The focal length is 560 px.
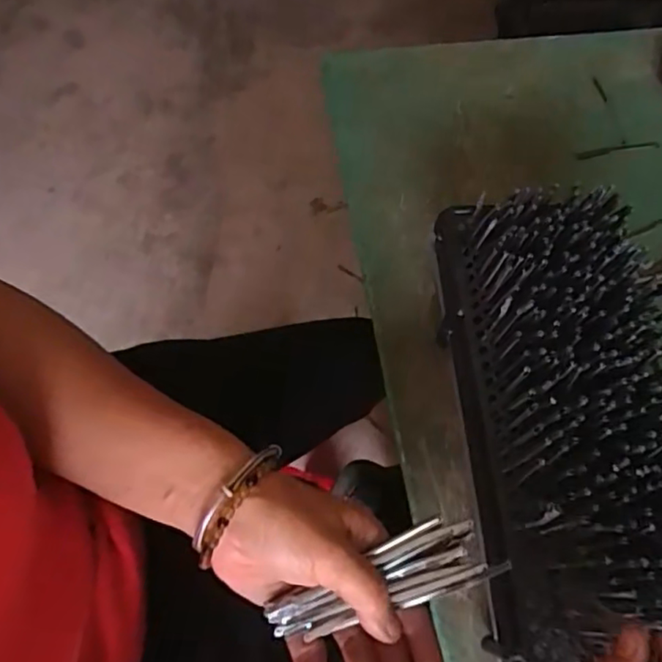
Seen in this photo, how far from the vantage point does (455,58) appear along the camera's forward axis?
61.0cm

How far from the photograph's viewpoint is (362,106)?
23.87 inches

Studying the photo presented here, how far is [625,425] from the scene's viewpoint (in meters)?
0.329

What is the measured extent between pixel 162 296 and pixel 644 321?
3.356 feet

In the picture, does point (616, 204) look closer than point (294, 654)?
No

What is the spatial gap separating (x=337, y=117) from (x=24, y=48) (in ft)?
4.385

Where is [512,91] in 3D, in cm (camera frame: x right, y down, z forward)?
(21.6, -28.6, 60.8)

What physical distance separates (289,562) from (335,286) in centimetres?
91.3

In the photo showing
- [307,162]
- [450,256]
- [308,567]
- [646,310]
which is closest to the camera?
[308,567]

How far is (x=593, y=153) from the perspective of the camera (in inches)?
22.20

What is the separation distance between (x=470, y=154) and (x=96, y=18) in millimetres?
1404

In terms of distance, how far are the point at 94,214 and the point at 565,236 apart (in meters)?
1.212

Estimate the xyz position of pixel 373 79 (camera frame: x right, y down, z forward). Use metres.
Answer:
(0.052, -0.300, 0.626)

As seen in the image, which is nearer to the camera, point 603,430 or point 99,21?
point 603,430

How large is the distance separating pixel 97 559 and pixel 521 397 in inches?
10.79

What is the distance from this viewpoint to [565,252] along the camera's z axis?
37.3 centimetres

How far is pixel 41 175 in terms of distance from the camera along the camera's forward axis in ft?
4.629

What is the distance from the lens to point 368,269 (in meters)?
0.529

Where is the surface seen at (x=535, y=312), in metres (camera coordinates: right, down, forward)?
(0.138, -0.013, 0.361)

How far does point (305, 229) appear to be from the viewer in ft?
4.038

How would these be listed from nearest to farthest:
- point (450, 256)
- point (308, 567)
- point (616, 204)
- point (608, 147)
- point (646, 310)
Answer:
1. point (308, 567)
2. point (646, 310)
3. point (616, 204)
4. point (450, 256)
5. point (608, 147)

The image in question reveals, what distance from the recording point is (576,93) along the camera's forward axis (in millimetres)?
579
